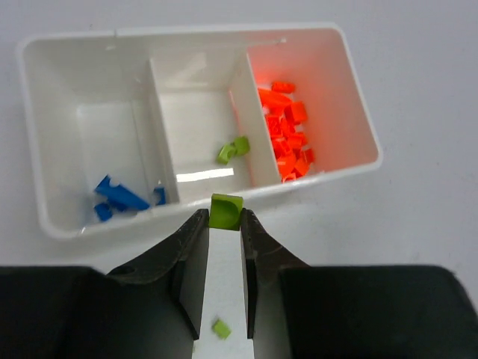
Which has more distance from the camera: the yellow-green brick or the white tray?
white tray
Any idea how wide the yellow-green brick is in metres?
0.015
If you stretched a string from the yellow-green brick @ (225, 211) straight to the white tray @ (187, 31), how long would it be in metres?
0.161
